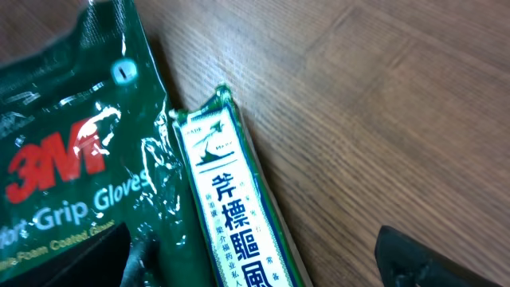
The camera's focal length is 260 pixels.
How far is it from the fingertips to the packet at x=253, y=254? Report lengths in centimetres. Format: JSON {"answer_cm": 0.6}
